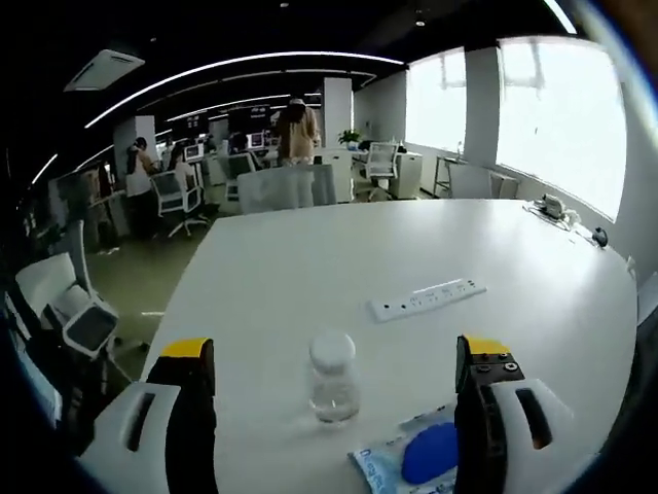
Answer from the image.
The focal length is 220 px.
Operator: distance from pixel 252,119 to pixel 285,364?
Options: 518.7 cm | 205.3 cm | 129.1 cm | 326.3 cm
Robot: 326.3 cm
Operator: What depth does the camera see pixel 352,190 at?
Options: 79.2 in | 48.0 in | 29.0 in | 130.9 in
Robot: 130.9 in
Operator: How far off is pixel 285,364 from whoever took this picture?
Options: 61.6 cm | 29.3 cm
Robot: 29.3 cm
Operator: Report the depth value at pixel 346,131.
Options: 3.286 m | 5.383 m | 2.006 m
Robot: 3.286 m
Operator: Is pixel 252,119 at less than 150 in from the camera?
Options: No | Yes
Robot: Yes
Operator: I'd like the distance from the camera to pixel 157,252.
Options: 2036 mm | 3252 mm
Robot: 2036 mm
